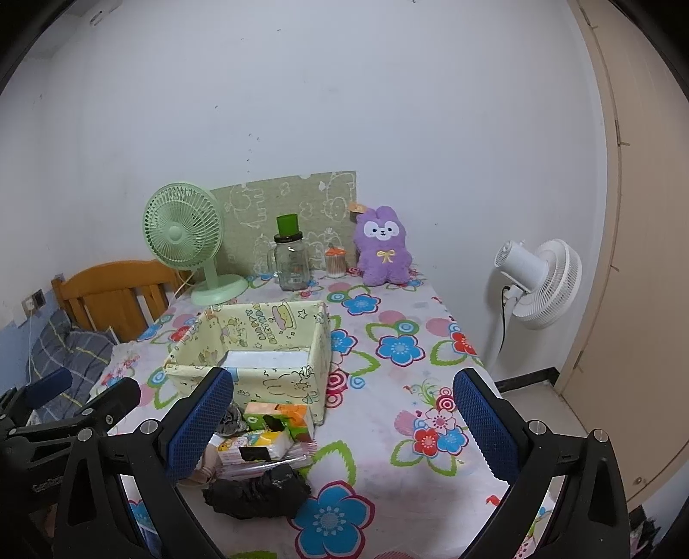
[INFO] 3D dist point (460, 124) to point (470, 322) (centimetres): 68.4
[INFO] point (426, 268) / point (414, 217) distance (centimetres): 16.7
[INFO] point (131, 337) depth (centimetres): 86.2
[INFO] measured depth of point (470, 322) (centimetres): 89.5
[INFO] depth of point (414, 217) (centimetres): 73.4
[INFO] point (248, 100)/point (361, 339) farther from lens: point (248, 100)
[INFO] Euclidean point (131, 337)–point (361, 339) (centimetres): 102.7
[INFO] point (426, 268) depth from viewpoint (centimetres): 80.2
